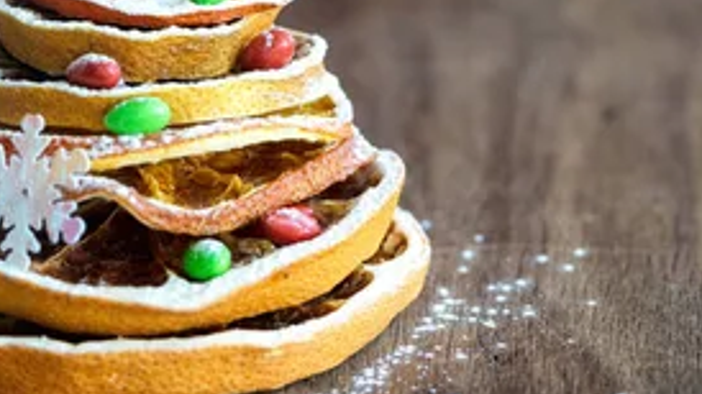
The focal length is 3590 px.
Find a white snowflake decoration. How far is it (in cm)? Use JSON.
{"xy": [24, 193], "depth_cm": 45.6}
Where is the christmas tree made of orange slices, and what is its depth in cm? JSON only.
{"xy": [142, 126], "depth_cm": 45.5}
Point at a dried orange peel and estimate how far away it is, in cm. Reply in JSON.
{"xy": [147, 359], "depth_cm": 45.0}
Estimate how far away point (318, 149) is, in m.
0.472
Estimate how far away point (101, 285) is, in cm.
45.6
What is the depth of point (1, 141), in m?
0.461
